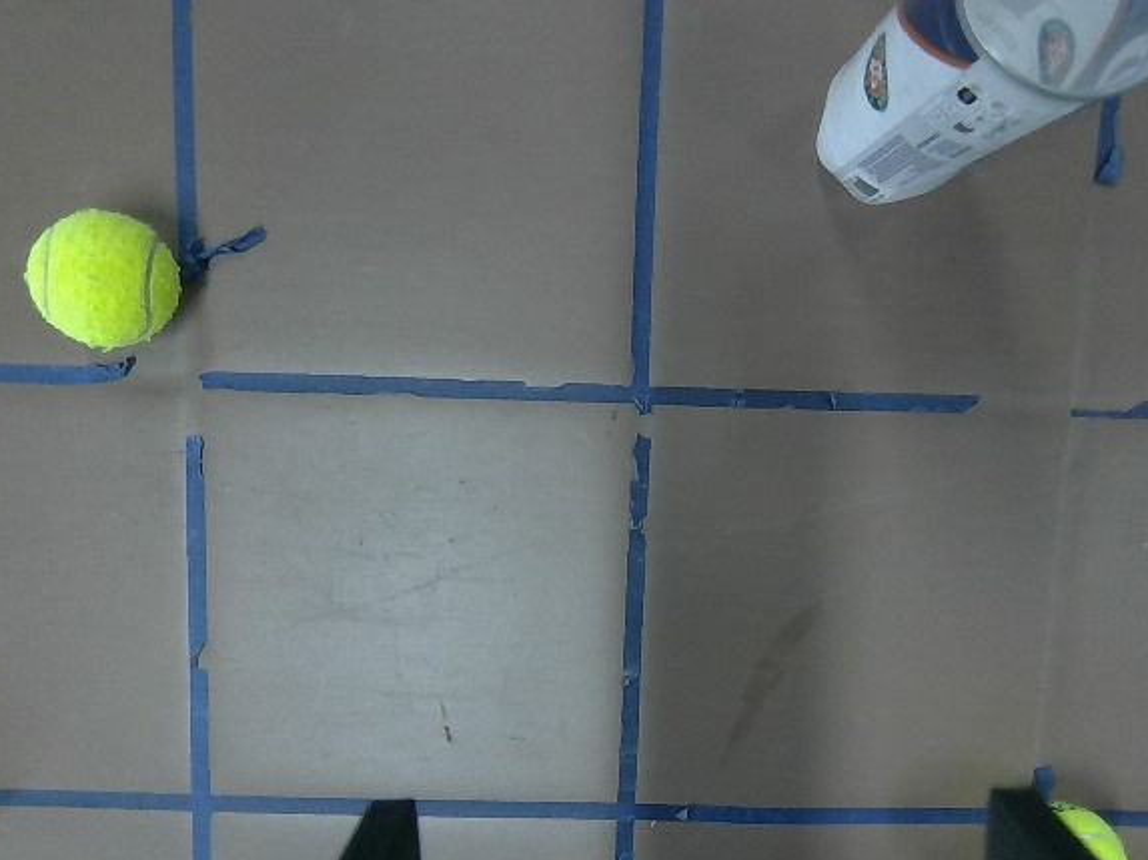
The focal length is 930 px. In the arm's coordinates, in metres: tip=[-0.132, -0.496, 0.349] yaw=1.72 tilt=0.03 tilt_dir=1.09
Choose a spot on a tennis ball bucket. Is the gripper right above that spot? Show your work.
Tennis ball bucket: at (954, 79)
Spot straight below the gripper: (632, 509)
Gap right in the picture ~ 0.108 m
Gap up in the picture ~ 0.177 m
Picture right, in the arm's axes = (cos(yaw), sin(yaw)) = (cos(1.72), sin(1.72)) = (-0.149, 0.989)
Picture up, in the arm's axes = (-sin(yaw), cos(yaw)) = (-0.989, -0.149)
Move = gap right * picture right + gap up * picture up = 0.108 * (-0.149, 0.989) + 0.177 * (-0.989, -0.149) = (-0.191, 0.080) m
Target = tip + move = (-0.132, -0.496) + (-0.191, 0.080) = (-0.323, -0.416) m
Length of the move = sqrt((-0.191)**2 + 0.080**2) = 0.207 m
Lined up (within 0.02 m)? 0.207 >= 0.02, so no
